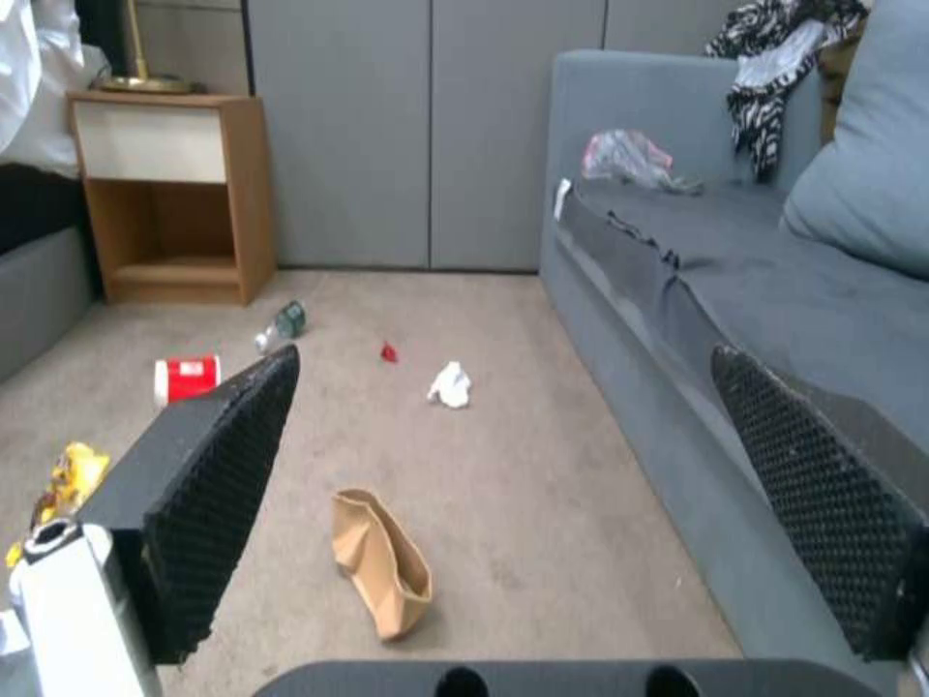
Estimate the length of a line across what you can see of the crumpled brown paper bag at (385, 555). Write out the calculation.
Actual span ~ 10.3 cm
Edges: (345, 578), (412, 540)
Span in the image = sqrt((412 - 345)**2 + (578 - 540)**2) = 77 px
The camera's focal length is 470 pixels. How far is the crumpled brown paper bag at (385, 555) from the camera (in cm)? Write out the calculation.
Distance from the camera = focal length * actual span / span in the image = 470 * 10.3 / 77 = 62.9 cm
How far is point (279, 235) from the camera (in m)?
1.55
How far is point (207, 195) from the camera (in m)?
1.45
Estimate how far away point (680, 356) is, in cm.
66.9
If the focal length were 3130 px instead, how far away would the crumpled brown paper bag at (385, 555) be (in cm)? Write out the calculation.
Distance from the camera = focal length * actual span / span in the image = 3130 * 10.3 / 77 = 418.7 cm
